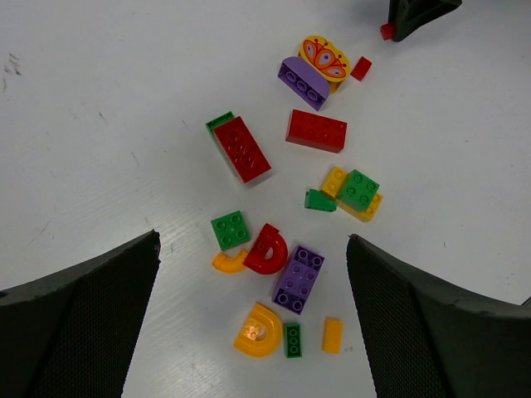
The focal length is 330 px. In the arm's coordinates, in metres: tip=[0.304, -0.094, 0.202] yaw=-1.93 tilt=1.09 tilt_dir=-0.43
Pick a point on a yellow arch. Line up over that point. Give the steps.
Yellow arch: pixel (259, 330)
Going straight down, the gripper lands at: (234, 255)
Offset right in the picture ~ 0.028 m
Offset up in the picture ~ -0.074 m
Picture right, in the arm's axes = (cos(yaw), sin(yaw)) = (cos(-1.93), sin(-1.93)) = (-0.352, -0.936)
Picture up, in the arm's axes = (-sin(yaw), cos(yaw)) = (0.936, -0.352)
Move = offset right * picture right + offset up * picture up = 0.028 * (-0.352, -0.936) + (-0.074) * (0.936, -0.352) = (-0.079, 0.000) m
Goal = tip + move = (0.304, -0.094) + (-0.079, 0.000) = (0.225, -0.094) m
Length of the move = sqrt((-0.079)**2 + 0.000**2) = 0.079 m
Already lined up (within 0.02 m)? 0.079 >= 0.02, so no
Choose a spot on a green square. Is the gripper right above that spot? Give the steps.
Green square: pixel (230, 229)
Going straight down, the gripper lands at: (234, 255)
Offset right in the picture ~ -0.005 m
Offset up in the picture ~ 0.025 m
Picture right, in the arm's axes = (cos(yaw), sin(yaw)) = (cos(-1.93), sin(-1.93)) = (-0.352, -0.936)
Picture up, in the arm's axes = (-sin(yaw), cos(yaw)) = (0.936, -0.352)
Move = offset right * picture right + offset up * picture up = -0.005 * (-0.352, -0.936) + 0.025 * (0.936, -0.352) = (0.025, -0.004) m
Goal = tip + move = (0.304, -0.094) + (0.025, -0.004) = (0.329, -0.098) m
Length of the move = sqrt(0.025**2 + (-0.004)**2) = 0.025 m
Lined up (within 0.02 m)? 0.025 >= 0.02, so no
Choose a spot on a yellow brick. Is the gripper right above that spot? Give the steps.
Yellow brick: pixel (335, 178)
Going straight down, the gripper lands at: (234, 255)
Offset right in the picture ~ 0.106 m
Offset up in the picture ~ 0.084 m
Picture right, in the arm's axes = (cos(yaw), sin(yaw)) = (cos(-1.93), sin(-1.93)) = (-0.352, -0.936)
Picture up, in the arm's axes = (-sin(yaw), cos(yaw)) = (0.936, -0.352)
Move = offset right * picture right + offset up * picture up = 0.106 * (-0.352, -0.936) + 0.084 * (0.936, -0.352) = (0.041, -0.129) m
Goal = tip + move = (0.304, -0.094) + (0.041, -0.129) = (0.345, -0.223) m
Length of the move = sqrt(0.041**2 + (-0.129)**2) = 0.135 m
Lined up (within 0.02 m)? 0.135 >= 0.02, so no
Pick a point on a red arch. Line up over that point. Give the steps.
Red arch: pixel (267, 249)
Going straight down, the gripper lands at: (234, 255)
Offset right in the picture ~ 0.033 m
Offset up in the picture ~ 0.006 m
Picture right, in the arm's axes = (cos(yaw), sin(yaw)) = (cos(-1.93), sin(-1.93)) = (-0.352, -0.936)
Picture up, in the arm's axes = (-sin(yaw), cos(yaw)) = (0.936, -0.352)
Move = offset right * picture right + offset up * picture up = 0.033 * (-0.352, -0.936) + 0.006 * (0.936, -0.352) = (-0.006, -0.033) m
Goal = tip + move = (0.304, -0.094) + (-0.006, -0.033) = (0.298, -0.127) m
Length of the move = sqrt((-0.006)**2 + (-0.033)**2) = 0.034 m
Already lined up (within 0.02 m)? 0.034 >= 0.02, so no
